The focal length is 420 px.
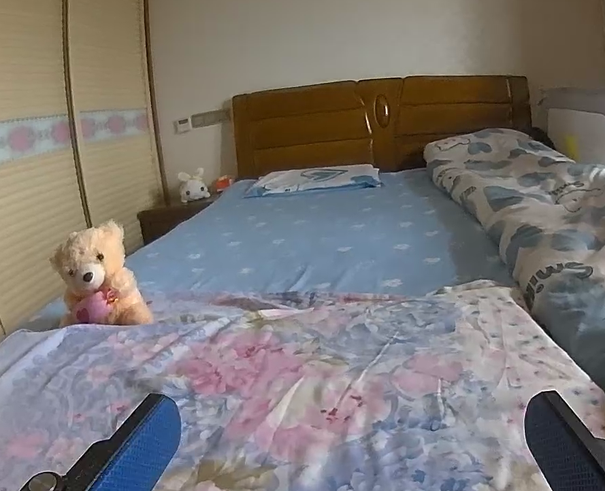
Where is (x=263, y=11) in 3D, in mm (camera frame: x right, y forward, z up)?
(-278, 2358, 1477)

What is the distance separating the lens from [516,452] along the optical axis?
0.266m

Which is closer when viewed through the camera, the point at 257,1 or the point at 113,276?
the point at 113,276

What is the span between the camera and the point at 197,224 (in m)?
1.640

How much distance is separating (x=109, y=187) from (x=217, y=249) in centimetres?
129.2

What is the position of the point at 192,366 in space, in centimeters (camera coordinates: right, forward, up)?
(-13.6, 48.4, -14.4)

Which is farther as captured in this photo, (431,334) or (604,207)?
(604,207)

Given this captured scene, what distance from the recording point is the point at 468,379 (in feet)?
1.225

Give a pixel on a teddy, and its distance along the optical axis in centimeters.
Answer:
[96,277], 64.5 centimeters

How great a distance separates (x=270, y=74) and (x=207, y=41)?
50.1cm

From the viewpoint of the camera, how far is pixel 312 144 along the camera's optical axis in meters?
2.447

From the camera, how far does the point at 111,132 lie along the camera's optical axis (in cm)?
221.0

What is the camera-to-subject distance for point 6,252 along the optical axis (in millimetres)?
1440

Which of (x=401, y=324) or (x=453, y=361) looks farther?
(x=401, y=324)

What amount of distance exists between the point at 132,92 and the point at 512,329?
102.89 inches

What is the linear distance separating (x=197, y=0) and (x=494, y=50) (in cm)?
191.8

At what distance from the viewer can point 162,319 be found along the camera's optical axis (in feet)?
2.413

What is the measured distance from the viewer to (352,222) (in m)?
1.413
